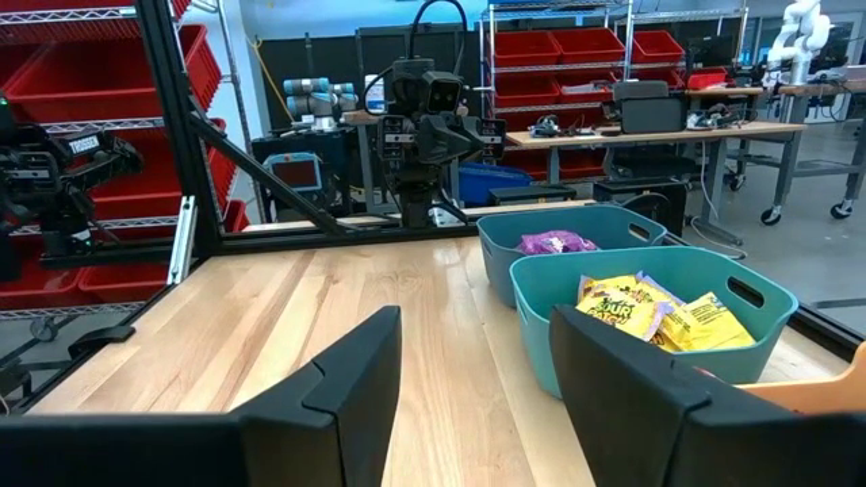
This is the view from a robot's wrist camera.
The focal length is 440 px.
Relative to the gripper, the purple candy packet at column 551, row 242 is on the right.
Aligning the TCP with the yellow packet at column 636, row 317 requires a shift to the right.
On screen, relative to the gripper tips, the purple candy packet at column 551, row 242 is higher.
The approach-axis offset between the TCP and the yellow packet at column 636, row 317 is 23.5 centimetres.
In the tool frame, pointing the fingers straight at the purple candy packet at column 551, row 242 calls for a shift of 12.9 centimetres to the right and 12.5 centimetres down.
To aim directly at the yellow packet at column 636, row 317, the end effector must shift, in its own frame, down.
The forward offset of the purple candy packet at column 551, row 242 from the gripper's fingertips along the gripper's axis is 39.6 centimetres.
